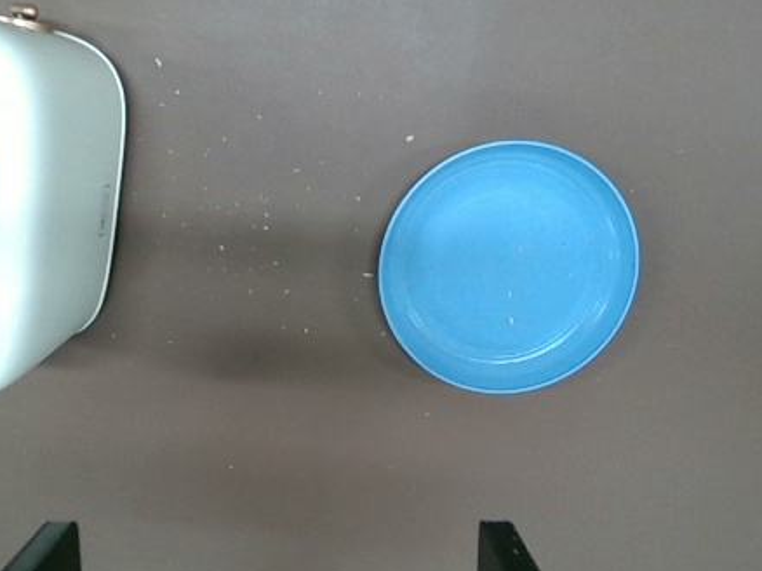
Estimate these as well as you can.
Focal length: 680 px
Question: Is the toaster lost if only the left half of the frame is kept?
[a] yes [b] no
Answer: b

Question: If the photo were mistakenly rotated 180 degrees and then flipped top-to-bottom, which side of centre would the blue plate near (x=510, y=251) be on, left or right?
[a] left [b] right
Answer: a

